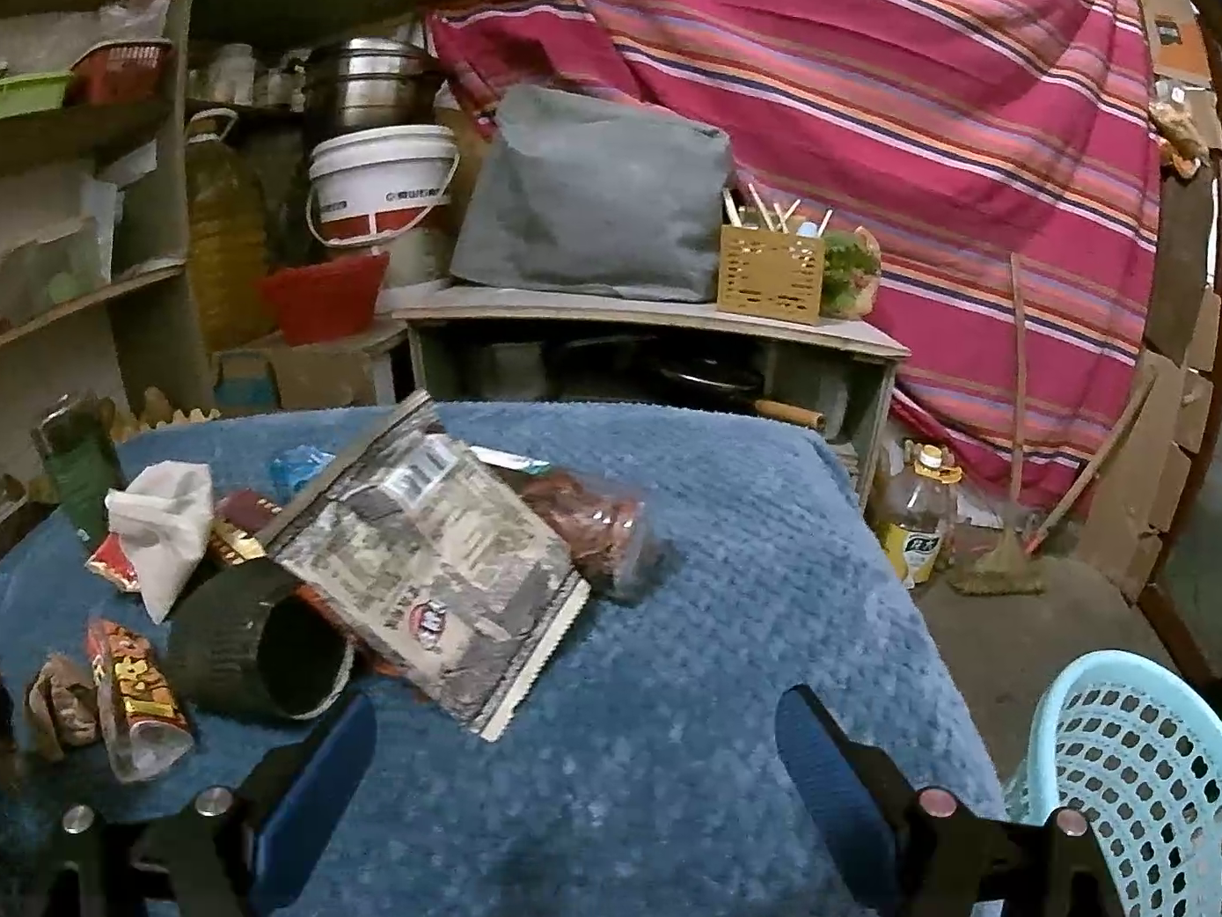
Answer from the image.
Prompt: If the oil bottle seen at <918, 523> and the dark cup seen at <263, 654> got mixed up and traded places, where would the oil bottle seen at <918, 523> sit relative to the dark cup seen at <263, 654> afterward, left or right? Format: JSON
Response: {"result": "left"}

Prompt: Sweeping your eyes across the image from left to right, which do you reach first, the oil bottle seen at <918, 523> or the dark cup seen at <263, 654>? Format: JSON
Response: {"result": "the dark cup"}

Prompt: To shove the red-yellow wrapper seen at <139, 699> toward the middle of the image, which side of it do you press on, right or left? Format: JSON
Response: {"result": "left"}

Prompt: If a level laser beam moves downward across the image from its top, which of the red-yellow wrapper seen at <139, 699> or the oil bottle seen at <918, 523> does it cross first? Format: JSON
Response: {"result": "the oil bottle"}

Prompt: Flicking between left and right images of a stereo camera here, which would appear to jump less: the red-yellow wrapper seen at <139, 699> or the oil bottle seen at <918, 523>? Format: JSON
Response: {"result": "the oil bottle"}

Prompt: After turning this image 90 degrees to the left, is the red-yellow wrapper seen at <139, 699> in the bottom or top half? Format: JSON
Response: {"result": "bottom"}

